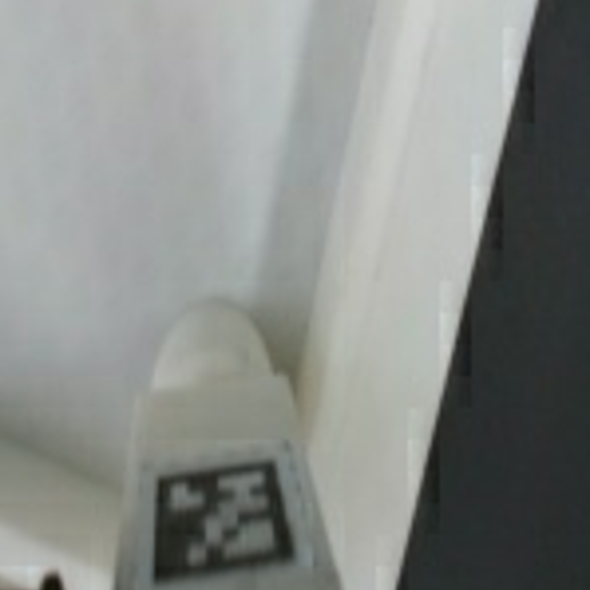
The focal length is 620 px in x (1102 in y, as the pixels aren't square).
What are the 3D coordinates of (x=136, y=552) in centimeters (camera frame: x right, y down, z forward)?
(-2.3, 2.1, 8.9)

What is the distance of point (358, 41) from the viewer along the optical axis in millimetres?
152

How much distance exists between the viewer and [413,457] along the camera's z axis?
0.462 feet

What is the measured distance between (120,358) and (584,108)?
126 millimetres

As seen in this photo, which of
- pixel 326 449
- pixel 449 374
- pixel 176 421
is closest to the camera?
pixel 176 421

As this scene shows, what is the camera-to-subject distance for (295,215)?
0.155 m

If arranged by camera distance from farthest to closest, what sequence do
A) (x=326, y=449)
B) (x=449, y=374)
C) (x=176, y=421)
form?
1. (x=449, y=374)
2. (x=326, y=449)
3. (x=176, y=421)

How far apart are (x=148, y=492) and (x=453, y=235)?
2.84 inches

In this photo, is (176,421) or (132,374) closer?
(176,421)

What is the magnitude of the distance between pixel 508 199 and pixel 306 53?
0.196 ft

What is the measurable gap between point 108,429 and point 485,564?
10.7cm

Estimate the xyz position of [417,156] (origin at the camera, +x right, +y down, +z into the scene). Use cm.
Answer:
(2.6, -1.6, 13.2)

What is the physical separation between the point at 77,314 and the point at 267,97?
0.055 m

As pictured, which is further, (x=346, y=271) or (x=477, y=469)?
(x=477, y=469)

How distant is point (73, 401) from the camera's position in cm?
15.4

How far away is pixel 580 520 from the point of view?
18.3cm

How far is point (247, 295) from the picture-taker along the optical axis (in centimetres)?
15.6

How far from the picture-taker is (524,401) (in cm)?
17.6

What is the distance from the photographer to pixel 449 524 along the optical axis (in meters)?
0.178

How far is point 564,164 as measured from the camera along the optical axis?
0.169m

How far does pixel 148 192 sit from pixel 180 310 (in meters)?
0.018

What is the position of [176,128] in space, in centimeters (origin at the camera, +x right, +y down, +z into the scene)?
(-2.8, -2.2, 14.9)
